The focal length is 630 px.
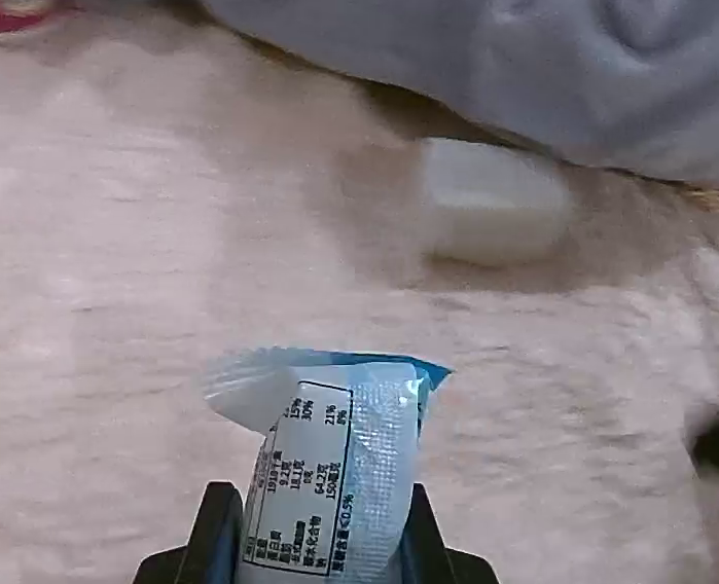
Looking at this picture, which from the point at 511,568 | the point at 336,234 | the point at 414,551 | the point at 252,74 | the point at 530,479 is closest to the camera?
the point at 414,551

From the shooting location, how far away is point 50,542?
14.0 centimetres

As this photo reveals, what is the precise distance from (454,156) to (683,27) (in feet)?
0.351

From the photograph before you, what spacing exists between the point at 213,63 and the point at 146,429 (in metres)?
0.175

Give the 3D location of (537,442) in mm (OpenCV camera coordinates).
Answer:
(59, 49, 201)

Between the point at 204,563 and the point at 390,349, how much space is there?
0.425ft

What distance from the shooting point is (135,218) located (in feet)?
0.692

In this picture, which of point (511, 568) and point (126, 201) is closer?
point (511, 568)

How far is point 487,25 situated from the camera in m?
0.221

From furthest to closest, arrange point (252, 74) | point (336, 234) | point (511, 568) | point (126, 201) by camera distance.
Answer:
1. point (252, 74)
2. point (336, 234)
3. point (126, 201)
4. point (511, 568)

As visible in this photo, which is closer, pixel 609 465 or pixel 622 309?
pixel 609 465

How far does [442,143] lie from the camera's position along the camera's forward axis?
239 mm

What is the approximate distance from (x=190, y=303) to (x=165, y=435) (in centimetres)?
4.7

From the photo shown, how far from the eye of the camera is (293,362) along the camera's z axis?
0.114 meters

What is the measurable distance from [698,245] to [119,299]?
0.858ft

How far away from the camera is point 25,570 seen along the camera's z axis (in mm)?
133

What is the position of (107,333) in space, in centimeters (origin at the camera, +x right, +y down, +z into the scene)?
(-7.7, 1.2, 18.3)

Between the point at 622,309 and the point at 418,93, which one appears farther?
the point at 418,93

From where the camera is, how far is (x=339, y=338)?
8.19 inches

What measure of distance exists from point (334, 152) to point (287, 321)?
0.086m

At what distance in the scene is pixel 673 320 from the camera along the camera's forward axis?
0.253 meters

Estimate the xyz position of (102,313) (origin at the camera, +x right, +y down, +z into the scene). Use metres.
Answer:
(-0.080, 0.006, 0.186)

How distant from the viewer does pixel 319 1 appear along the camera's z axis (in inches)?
10.10
